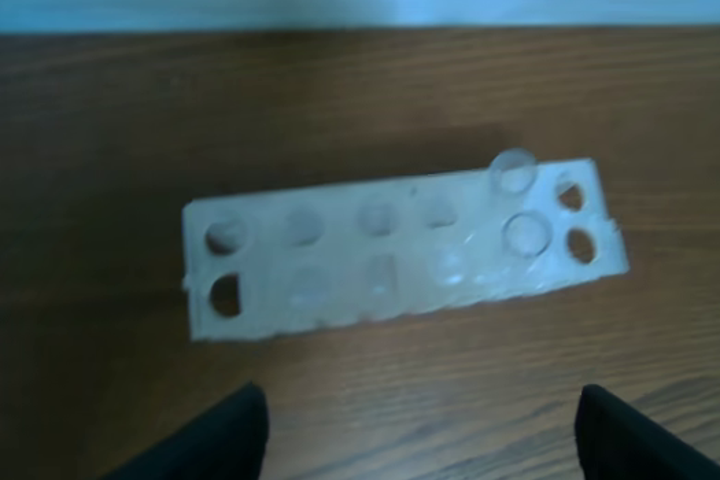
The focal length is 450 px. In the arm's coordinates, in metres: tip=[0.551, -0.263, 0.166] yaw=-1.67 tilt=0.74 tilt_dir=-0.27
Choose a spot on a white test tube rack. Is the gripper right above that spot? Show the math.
White test tube rack: at (399, 261)
Going straight down, the gripper lands at: (375, 382)
Error right in the picture ≈ 0.002 m
Error up in the picture ≈ 0.052 m
Picture right, in the arm's axes = (cos(yaw), sin(yaw)) = (cos(-1.67), sin(-1.67)) = (-0.099, -0.995)
Picture up, in the arm's axes = (-sin(yaw), cos(yaw)) = (0.995, -0.099)
Move = error right × picture right + error up × picture up = 0.002 × (-0.099, -0.995) + 0.052 × (0.995, -0.099) = (0.052, -0.007) m
Target = tip + move = (0.551, -0.263) + (0.052, -0.007) = (0.603, -0.270) m
Distance to move = √(0.052² + (-0.007)²) = 0.052 m
Lined up (within 0.02 m)? 0.052 ≥ 0.02, so no
